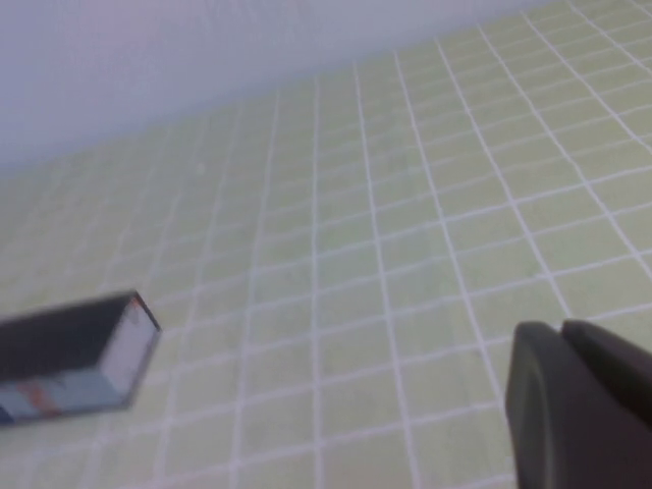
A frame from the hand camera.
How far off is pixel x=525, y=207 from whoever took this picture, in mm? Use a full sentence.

From the lens, pixel x=525, y=207 is about 422 millimeters away.

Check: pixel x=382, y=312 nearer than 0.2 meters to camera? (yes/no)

no

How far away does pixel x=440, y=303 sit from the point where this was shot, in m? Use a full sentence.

Pixel x=440, y=303 sits 0.377 meters from the camera.

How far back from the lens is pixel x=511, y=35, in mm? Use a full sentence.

From where the picture was taken, pixel x=511, y=35 is about 663 millimeters away.

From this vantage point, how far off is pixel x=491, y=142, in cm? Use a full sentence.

Pixel x=491, y=142 appears at a camera distance of 50.3 centimeters.

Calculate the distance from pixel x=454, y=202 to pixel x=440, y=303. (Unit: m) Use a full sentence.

The straight-line distance between pixel x=454, y=202 and pixel x=440, y=303 is 0.105 meters.

